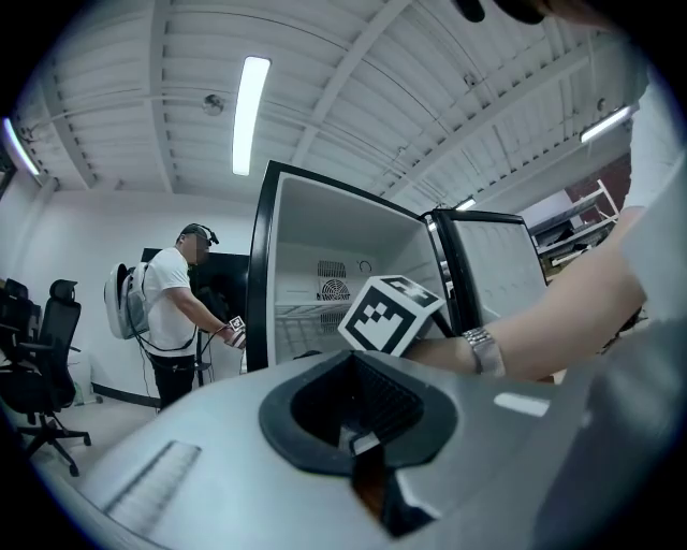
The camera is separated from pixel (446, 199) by 268 cm.
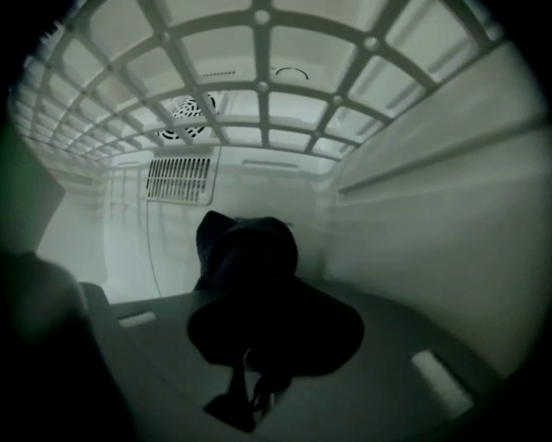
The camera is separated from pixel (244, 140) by 10 cm.
